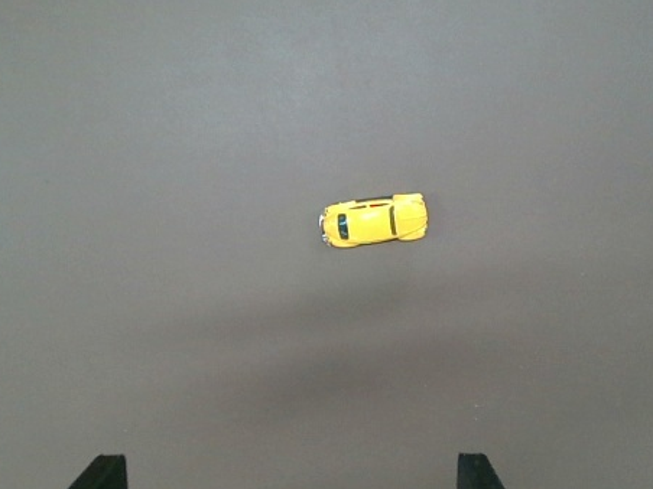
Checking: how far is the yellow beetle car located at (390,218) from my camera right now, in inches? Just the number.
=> 22.0
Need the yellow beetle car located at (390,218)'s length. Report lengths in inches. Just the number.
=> 4.2
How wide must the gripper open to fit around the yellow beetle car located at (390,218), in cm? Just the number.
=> 4.5
